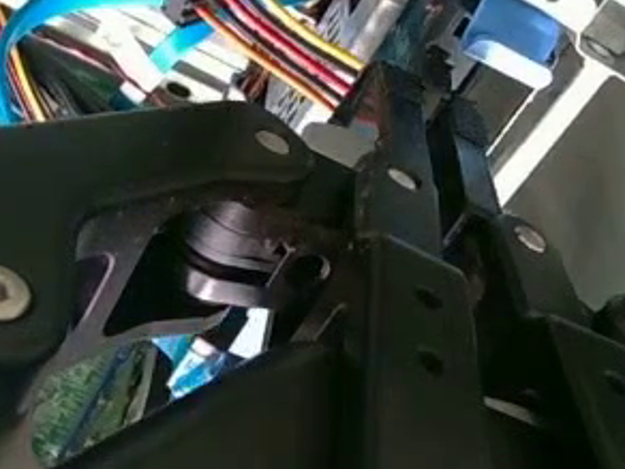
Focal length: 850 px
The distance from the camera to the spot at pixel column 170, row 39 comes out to 247mm.
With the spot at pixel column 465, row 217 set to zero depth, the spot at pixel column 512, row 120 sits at 39mm.
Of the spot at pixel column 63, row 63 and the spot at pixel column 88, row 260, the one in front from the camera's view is the spot at pixel column 88, row 260.
